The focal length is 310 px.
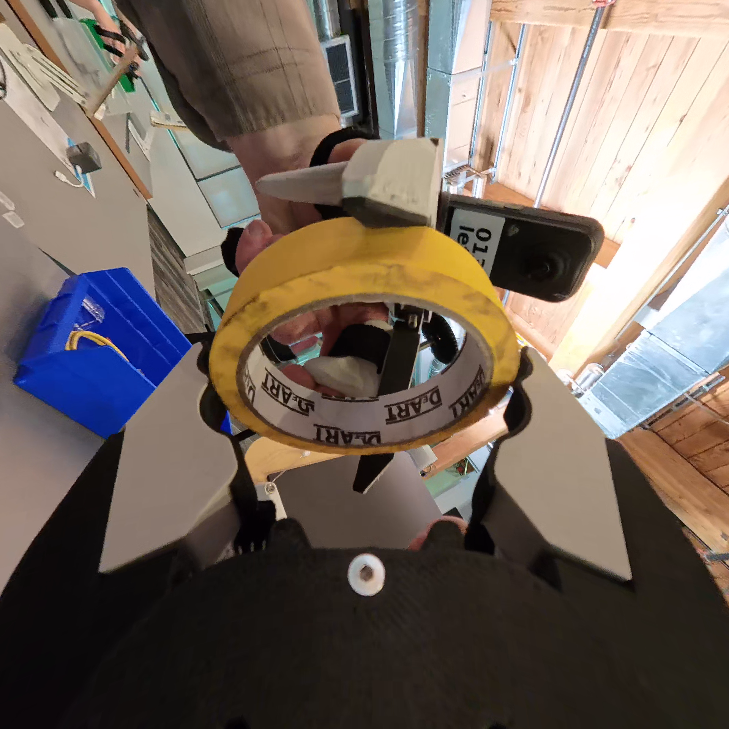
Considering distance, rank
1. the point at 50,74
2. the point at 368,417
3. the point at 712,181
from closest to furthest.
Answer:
the point at 368,417, the point at 50,74, the point at 712,181

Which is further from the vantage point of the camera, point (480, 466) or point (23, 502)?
point (480, 466)

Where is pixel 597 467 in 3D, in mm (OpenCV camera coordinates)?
(55, 24, 72)

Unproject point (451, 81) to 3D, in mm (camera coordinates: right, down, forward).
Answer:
(633, -2054, 2223)

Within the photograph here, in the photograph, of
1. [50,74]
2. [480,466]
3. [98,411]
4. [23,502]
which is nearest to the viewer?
[23,502]

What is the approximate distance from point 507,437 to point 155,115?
2.48m

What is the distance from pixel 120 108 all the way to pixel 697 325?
2.74 m

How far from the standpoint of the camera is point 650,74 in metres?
1.75

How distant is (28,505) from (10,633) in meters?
0.35

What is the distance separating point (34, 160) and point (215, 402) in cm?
101.1

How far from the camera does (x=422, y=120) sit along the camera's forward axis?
3183 mm

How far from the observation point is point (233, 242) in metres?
0.18

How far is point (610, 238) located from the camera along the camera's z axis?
2.30 meters

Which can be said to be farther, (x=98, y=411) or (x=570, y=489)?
(x=98, y=411)

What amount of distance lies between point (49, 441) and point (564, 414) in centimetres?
46.4

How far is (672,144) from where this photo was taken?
5.877ft

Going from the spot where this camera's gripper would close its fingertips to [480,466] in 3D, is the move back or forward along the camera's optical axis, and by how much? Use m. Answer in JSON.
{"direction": "forward", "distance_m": 3.757}

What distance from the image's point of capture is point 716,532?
7.266 feet

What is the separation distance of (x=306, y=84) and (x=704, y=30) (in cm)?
227.6

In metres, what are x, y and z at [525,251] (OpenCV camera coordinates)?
(0.089, -0.062, 0.169)

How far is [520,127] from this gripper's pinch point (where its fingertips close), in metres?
3.37

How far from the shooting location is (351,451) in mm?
133

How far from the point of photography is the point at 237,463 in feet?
0.24

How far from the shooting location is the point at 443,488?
3.95 m

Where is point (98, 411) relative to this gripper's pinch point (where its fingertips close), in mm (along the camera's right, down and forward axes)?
(-322, 72, 218)

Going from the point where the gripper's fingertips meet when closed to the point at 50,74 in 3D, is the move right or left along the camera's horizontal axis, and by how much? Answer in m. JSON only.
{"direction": "left", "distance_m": 0.896}

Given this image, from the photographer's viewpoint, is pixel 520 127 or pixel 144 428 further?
pixel 520 127
